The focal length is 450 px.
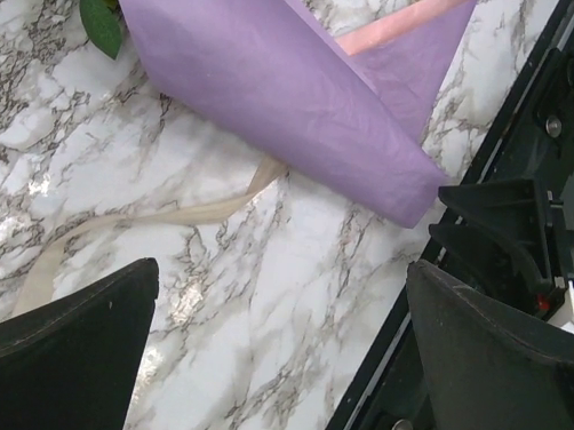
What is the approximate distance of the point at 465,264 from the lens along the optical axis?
0.425 metres

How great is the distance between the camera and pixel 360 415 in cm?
46.8

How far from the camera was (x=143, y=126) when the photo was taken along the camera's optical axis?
35.9 centimetres

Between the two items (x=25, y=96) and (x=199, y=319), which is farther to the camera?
(x=199, y=319)

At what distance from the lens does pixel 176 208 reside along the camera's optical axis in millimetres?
372

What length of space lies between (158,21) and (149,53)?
0.023 meters

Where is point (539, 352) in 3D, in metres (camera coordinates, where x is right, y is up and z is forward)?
(0.042, -0.023, 0.073)

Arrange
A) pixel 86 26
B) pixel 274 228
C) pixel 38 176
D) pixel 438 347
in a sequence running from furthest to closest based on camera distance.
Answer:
pixel 274 228, pixel 38 176, pixel 86 26, pixel 438 347

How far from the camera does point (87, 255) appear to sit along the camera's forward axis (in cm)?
34.4

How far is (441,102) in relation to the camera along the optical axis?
0.498 meters

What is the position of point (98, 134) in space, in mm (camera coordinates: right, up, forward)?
(-144, 62, 344)

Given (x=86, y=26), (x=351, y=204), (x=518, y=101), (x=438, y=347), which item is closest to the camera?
(x=438, y=347)

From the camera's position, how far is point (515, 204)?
367mm

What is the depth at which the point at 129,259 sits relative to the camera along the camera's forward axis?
1.172 feet

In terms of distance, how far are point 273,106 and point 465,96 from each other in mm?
289

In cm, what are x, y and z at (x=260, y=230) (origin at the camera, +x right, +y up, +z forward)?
(-2.4, -1.4, 40.5)

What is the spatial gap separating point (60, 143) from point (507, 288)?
1.294 ft

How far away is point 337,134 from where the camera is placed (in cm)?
36.6

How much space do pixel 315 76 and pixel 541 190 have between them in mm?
209

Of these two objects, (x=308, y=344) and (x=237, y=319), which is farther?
(x=308, y=344)

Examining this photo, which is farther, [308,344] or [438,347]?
[308,344]

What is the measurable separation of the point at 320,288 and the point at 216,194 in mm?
138

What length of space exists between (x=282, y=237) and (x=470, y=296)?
0.312m
